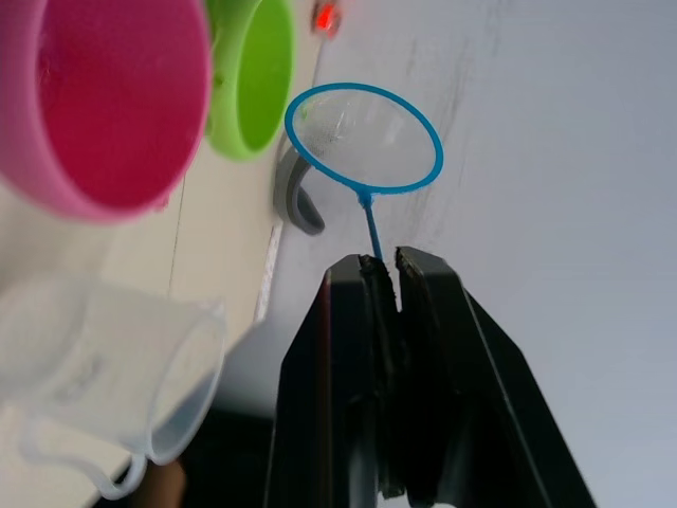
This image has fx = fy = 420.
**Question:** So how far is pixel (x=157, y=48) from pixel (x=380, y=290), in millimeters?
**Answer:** About 174 millimeters

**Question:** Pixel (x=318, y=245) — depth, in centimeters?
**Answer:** About 73.4 centimeters

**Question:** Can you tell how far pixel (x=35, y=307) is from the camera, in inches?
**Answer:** About 9.8 inches

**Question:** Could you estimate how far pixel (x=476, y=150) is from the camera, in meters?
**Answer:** About 0.657 meters

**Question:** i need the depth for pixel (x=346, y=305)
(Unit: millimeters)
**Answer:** About 70 millimeters

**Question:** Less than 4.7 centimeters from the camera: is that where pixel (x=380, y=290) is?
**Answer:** No

